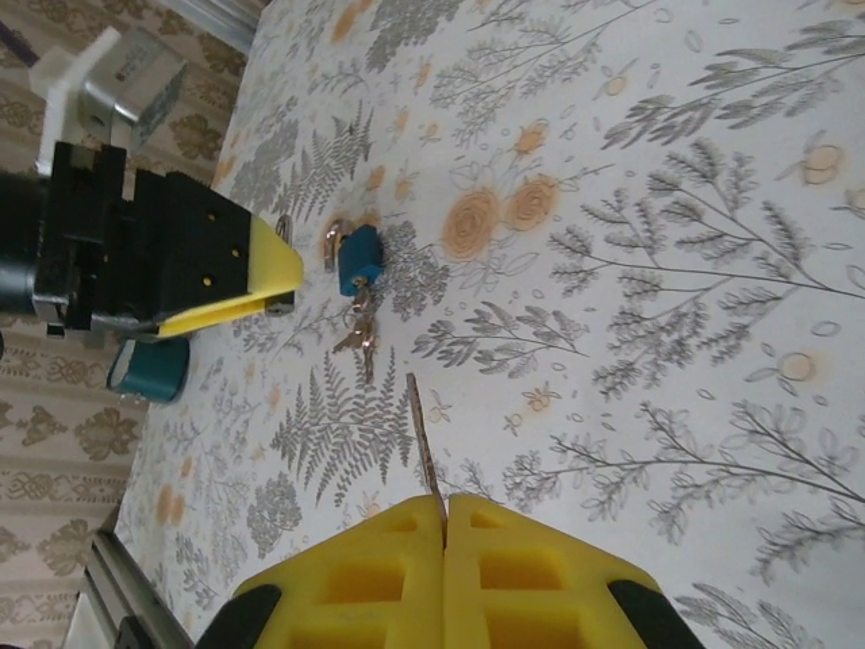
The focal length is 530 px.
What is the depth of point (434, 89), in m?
0.352
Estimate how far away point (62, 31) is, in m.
0.647
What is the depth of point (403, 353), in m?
0.303
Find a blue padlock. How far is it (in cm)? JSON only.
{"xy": [361, 253], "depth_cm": 33.8}
